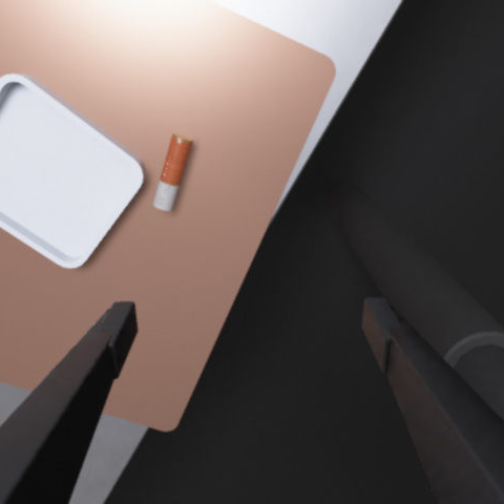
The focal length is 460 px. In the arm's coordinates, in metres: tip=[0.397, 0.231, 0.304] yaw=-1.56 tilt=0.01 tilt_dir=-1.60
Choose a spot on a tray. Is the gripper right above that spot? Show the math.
Tray: at (43, 170)
Going straight down, the gripper lands at: (244, 147)
Gap right in the picture ≈ -0.177 m
Gap up in the picture ≈ -0.018 m
Picture right, in the arm's axes = (cos(yaw), sin(yaw)) = (cos(-1.56), sin(-1.56)) = (0.011, -1.000)
Picture up, in the arm's axes = (-sin(yaw), cos(yaw)) = (1.000, 0.011)
Move = gap right × picture right + gap up × picture up = -0.177 × (0.011, -1.000) + (-0.018) × (1.000, 0.011) = (-0.020, 0.177) m
Target = tip + move = (0.397, 0.231) + (-0.020, 0.177) = (0.377, 0.408) m
Distance to move = √((-0.020)² + 0.177²) = 0.178 m
Lined up (within 0.02 m)? 0.178 ≥ 0.02, so no
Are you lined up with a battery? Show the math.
Battery: at (172, 172)
Going straight down, the gripper lands at: (244, 147)
Gap right in the picture ≈ -0.061 m
Gap up in the picture ≈ -0.018 m
Picture right, in the arm's axes = (cos(yaw), sin(yaw)) = (cos(-1.56), sin(-1.56)) = (0.011, -1.000)
Picture up, in the arm's axes = (-sin(yaw), cos(yaw)) = (1.000, 0.011)
Move = gap right × picture right + gap up × picture up = -0.061 × (0.011, -1.000) + (-0.018) × (1.000, 0.011) = (-0.019, 0.061) m
Target = tip + move = (0.397, 0.231) + (-0.019, 0.061) = (0.378, 0.292) m
Distance to move = √((-0.019)² + 0.061²) = 0.064 m
Lined up (within 0.02 m)? 0.064 ≥ 0.02, so no
